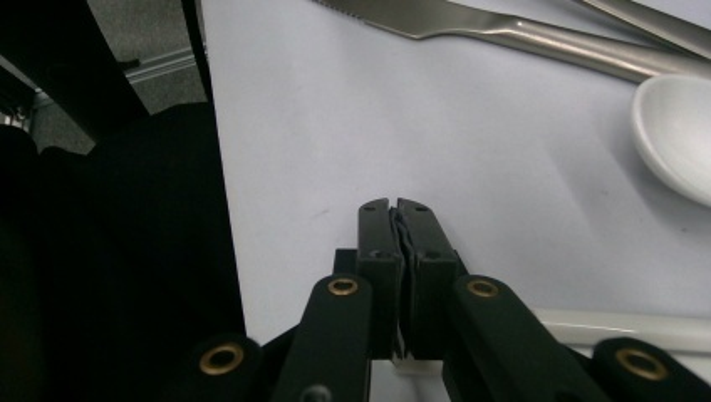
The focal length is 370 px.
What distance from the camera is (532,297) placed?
0.101 meters

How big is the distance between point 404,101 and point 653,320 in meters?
0.097

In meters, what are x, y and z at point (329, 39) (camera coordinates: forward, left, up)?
(0.152, 0.011, 0.068)

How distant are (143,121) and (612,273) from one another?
24.1cm

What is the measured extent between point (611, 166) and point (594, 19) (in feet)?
0.215

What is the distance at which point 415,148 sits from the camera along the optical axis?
125mm

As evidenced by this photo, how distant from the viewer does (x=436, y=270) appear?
2.72 inches

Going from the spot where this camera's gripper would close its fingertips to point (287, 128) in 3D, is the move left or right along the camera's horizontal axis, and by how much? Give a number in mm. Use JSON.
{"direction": "left", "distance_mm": 34}

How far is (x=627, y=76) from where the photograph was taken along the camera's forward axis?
0.123 metres

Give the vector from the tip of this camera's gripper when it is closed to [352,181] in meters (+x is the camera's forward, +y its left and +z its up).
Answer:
(0.010, 0.010, 0.013)

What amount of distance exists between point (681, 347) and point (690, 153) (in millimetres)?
62

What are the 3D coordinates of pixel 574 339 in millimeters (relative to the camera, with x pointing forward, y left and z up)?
(81, -49, -31)

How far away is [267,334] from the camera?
0.099 metres

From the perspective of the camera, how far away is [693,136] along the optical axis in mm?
108

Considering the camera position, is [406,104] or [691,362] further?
[406,104]

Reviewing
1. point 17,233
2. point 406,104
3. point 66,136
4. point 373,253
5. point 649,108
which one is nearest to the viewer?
point 373,253

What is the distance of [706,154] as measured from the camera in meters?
0.108

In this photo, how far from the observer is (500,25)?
138mm

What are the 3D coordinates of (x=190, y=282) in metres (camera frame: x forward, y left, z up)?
(0.178, 0.081, -0.040)

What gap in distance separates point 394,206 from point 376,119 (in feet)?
0.148

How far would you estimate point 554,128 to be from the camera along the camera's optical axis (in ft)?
0.400

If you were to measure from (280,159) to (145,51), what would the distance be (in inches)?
37.14

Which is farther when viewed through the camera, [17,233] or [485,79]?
[17,233]

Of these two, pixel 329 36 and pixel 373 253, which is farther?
pixel 329 36

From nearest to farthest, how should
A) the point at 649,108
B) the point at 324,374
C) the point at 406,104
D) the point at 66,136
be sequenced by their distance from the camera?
the point at 324,374 → the point at 649,108 → the point at 406,104 → the point at 66,136

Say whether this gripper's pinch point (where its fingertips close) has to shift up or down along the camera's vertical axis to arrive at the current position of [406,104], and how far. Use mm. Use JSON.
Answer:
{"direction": "up", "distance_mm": 42}

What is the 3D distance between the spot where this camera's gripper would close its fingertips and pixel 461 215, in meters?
0.024
